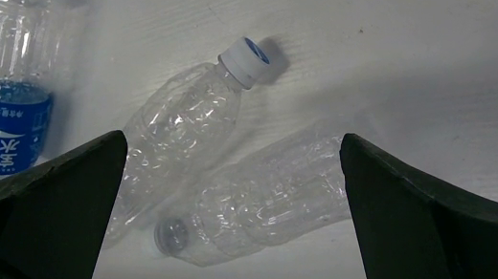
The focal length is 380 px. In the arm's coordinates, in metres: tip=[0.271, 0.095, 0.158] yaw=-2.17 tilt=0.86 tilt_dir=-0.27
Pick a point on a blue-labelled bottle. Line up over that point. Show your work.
Blue-labelled bottle: pixel (11, 98)
Going straight down, the gripper lands at: (307, 106)
Error right in the picture ≈ -0.233 m
Error up in the picture ≈ 0.003 m
Picture right, in the arm's axes = (cos(yaw), sin(yaw)) = (cos(-2.17), sin(-2.17)) = (-0.564, -0.826)
Picture up, in the arm's axes = (-sin(yaw), cos(yaw)) = (0.826, -0.564)
Move = error right * picture right + error up * picture up = -0.233 * (-0.564, -0.826) + 0.003 * (0.826, -0.564) = (0.134, 0.191) m
New position = tip + move = (0.271, 0.095) + (0.134, 0.191) = (0.405, 0.286) m
Length of the move = sqrt(0.134^2 + 0.191^2) = 0.233 m
Lined up to begin with (within 0.02 m)? 0.233 >= 0.02, so no
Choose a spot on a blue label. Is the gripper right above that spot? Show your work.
Blue label: pixel (4, 135)
Going straight down, the gripper lands at: (307, 106)
Error right in the picture ≈ -0.237 m
Error up in the picture ≈ -0.027 m
Picture right, in the arm's axes = (cos(yaw), sin(yaw)) = (cos(-2.17), sin(-2.17)) = (-0.564, -0.826)
Picture up, in the arm's axes = (-sin(yaw), cos(yaw)) = (0.826, -0.564)
Move = error right * picture right + error up * picture up = -0.237 * (-0.564, -0.826) + (-0.027) * (0.826, -0.564) = (0.111, 0.211) m
New position = tip + move = (0.271, 0.095) + (0.111, 0.211) = (0.382, 0.306) m
Length of the move = sqrt(0.111^2 + 0.211^2) = 0.238 m
Lined up (within 0.02 m)? 0.238 >= 0.02, so no
